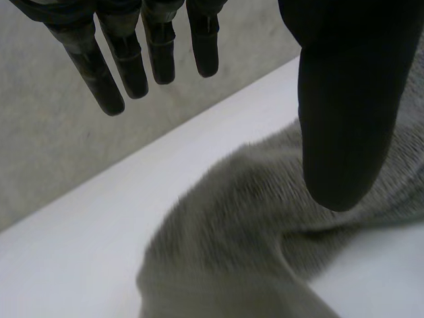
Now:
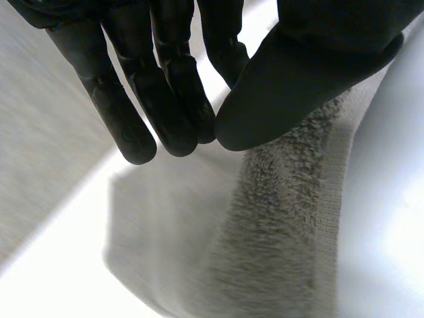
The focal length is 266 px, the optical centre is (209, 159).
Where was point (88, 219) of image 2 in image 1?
[123, 177]
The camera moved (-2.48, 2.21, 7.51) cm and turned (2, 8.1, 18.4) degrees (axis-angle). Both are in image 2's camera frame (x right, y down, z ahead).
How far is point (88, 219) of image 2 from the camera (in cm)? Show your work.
In image 1: (123, 177)
Lens distortion: small
With the camera's turn undone = (123, 177) rotated by (-2, -8.1, -18.4) degrees = (92, 222)
Disparity in x = 92 - 88 = 4 px, too small to triangulate
Estimated depth ≈ 50.5 cm
